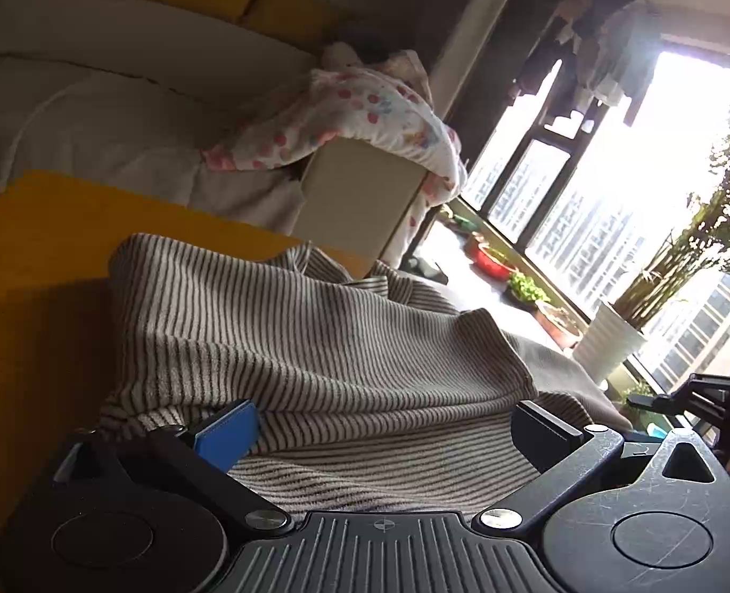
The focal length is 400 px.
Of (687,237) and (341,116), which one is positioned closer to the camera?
(341,116)

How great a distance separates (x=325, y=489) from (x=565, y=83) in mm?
3040

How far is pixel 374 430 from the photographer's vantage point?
0.597 ft

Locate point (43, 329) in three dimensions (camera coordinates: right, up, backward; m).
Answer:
(-0.157, -0.014, -0.146)

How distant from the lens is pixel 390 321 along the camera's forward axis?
0.26 m

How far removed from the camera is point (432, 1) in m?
1.06

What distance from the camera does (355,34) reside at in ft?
3.72

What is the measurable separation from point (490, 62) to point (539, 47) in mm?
1495

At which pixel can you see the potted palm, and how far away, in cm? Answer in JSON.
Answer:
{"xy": [701, 255], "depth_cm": 140.7}

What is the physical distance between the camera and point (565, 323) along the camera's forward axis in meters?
2.21

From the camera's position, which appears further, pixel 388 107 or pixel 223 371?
pixel 388 107

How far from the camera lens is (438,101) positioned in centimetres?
104.1

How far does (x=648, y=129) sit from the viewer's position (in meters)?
1.99

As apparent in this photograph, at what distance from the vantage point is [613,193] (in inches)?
90.52

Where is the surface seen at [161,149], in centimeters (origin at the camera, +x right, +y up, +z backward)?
(-39.6, 28.5, -66.4)

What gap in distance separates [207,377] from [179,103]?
3.467 ft

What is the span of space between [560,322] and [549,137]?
172.9 cm

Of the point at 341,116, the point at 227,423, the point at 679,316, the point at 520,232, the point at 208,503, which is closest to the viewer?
the point at 208,503
